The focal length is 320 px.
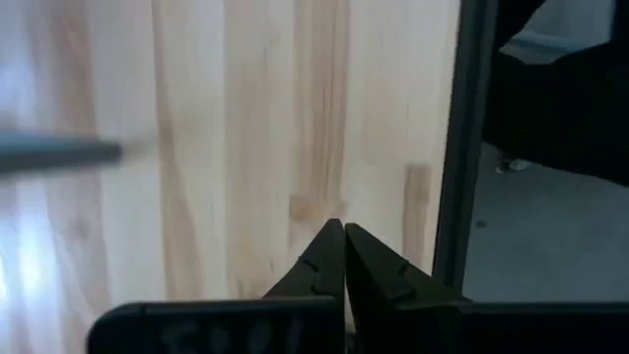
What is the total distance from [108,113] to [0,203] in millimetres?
115

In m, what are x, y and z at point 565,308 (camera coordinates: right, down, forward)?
(0.029, 0.015, 0.037)

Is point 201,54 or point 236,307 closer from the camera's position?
point 236,307

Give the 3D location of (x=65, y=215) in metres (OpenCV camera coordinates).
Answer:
(-0.203, 0.029, 0.254)

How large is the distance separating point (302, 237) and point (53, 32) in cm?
24.6

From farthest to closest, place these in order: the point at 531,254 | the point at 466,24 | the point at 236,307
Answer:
1. the point at 531,254
2. the point at 466,24
3. the point at 236,307

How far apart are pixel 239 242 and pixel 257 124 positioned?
9.6cm

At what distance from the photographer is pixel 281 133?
0.249 metres

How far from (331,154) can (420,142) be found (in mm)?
70

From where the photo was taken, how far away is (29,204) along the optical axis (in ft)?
0.829

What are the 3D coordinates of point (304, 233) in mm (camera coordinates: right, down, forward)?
(-10, 43, 258)

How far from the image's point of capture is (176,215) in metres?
0.255

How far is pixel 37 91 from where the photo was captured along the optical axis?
0.243 meters

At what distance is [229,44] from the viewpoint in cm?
24.0

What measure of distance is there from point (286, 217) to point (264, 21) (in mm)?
152

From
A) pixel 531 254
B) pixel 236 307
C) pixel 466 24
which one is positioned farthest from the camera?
pixel 531 254

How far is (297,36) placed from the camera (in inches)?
9.45

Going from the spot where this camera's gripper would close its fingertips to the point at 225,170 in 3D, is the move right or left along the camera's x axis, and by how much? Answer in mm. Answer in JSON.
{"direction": "left", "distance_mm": 82}

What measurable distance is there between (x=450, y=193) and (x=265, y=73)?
0.174m

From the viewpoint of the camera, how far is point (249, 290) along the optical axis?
0.263 meters

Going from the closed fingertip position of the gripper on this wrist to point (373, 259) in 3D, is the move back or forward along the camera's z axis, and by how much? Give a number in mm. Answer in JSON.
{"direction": "back", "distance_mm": 33}

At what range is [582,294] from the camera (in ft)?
3.433

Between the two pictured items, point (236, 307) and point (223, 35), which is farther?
point (223, 35)

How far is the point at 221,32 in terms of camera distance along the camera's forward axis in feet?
0.785

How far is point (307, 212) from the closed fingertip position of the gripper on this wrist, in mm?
148

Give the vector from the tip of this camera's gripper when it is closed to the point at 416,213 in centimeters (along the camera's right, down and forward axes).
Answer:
(7.0, 0.8, 14.7)

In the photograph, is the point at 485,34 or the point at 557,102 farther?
the point at 557,102
